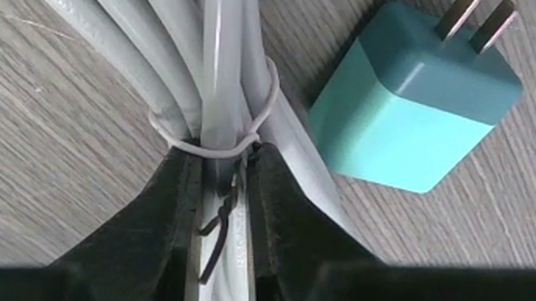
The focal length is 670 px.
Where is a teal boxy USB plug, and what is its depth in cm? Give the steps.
Location: (424, 89)
Edge pixels: (357, 37), (485, 134)
Apparent span = √((485 - 357)² + (134 - 37)²) = 161 px
Physical span ≈ 4.4 cm
Depth = focal length · physical span / apparent span = 670 · 4.4 / 161 = 18.3 cm
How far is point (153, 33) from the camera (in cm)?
12.1
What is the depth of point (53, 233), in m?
0.220
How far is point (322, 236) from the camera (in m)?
0.088
